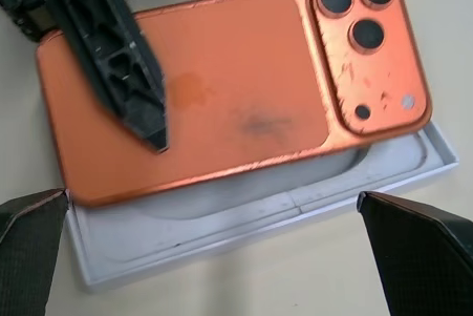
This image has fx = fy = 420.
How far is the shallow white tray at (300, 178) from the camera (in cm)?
20.8
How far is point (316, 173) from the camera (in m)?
0.20
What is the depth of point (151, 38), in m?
0.17
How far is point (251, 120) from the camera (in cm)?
17.3
